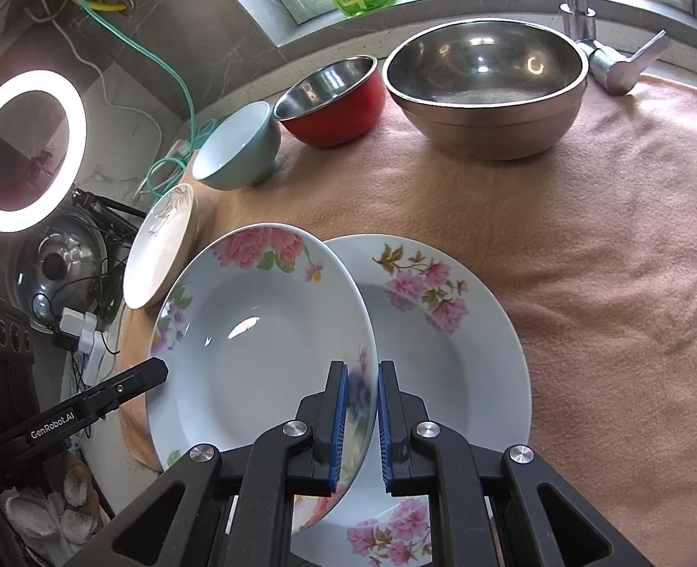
Question: is the larger floral plate at pixel (x=452, y=343) further away than 0.2m from cam
(yes/no)
Answer: No.

Question: What's farther from the viewpoint: point (x=424, y=542) or point (x=474, y=78)? Tell me briefly.
Answer: Point (x=474, y=78), I'd say.

Question: If I'm looking through this camera, how far away is point (x=342, y=198)? Tell me briefly.
Answer: That's 0.237m.

Question: What depth does the camera see point (x=339, y=202) at? Tell me briefly.
Answer: Looks like 0.237m.

